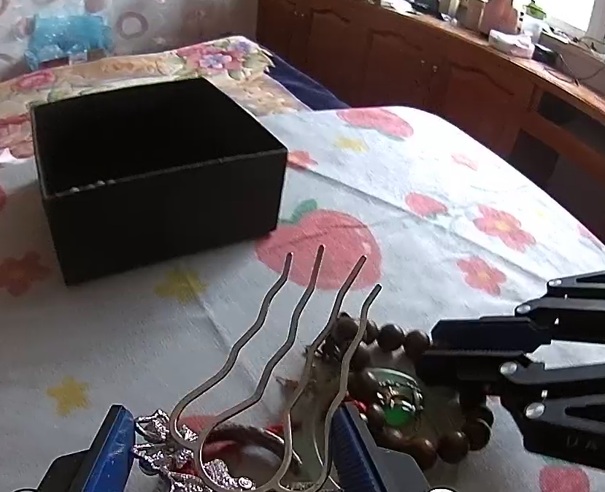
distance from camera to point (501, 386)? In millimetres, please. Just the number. 164
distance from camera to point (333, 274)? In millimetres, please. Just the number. 253
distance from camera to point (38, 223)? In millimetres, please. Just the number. 247
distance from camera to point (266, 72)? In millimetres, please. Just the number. 1315
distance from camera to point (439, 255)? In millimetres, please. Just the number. 285
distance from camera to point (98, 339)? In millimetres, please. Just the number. 190
